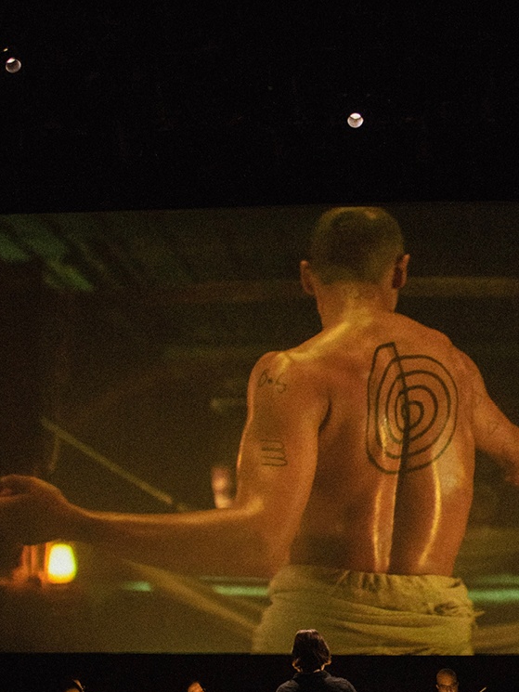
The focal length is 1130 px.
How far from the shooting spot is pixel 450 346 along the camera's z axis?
25.6 feet

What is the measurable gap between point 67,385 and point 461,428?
275cm

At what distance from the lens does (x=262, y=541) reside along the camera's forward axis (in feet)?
25.1

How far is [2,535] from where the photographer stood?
25.8 feet

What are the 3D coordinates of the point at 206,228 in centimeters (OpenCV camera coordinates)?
(-37, -82, 818)

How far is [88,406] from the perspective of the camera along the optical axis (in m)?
7.96

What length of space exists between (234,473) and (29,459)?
144 centimetres

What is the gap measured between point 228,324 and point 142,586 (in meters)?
1.90

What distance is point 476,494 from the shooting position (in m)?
7.57

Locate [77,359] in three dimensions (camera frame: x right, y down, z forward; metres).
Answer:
(-1.26, 0.10, 8.04)

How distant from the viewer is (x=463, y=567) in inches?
294

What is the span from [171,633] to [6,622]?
1.13 metres

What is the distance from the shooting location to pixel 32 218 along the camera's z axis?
27.5 feet

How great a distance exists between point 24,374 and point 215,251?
159cm

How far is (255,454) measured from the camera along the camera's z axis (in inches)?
305

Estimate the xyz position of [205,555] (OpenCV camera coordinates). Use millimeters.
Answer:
(-371, 1430, 7677)

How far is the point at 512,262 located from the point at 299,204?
5.11 ft

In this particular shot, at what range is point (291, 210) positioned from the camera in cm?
814
